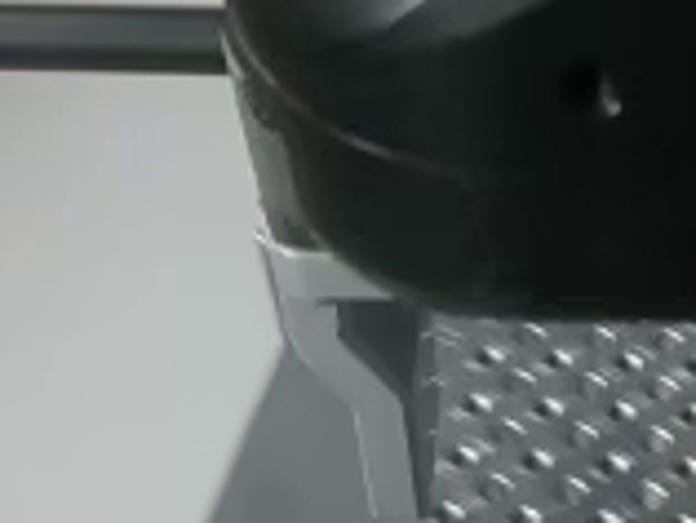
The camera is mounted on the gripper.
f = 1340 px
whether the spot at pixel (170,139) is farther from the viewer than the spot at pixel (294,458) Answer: yep
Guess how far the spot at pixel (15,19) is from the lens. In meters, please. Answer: It's about 0.645 metres away.
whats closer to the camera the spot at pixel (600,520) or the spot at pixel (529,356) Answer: I'd say the spot at pixel (600,520).
